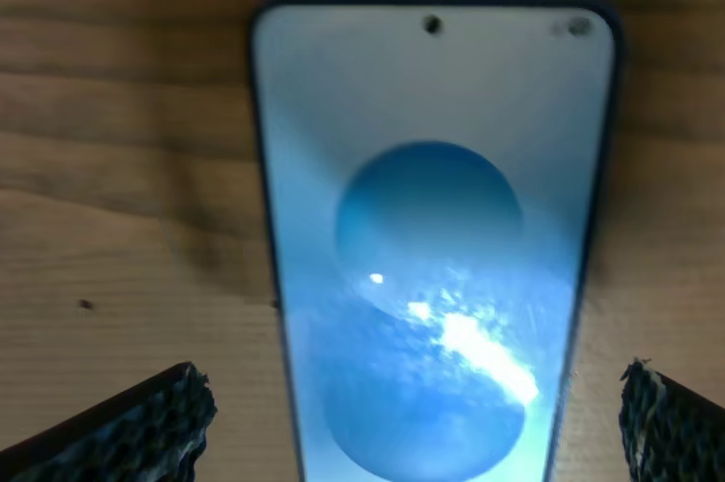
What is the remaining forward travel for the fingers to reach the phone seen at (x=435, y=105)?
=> Still 1.2 in.
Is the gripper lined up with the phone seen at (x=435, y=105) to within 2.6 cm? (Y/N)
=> N
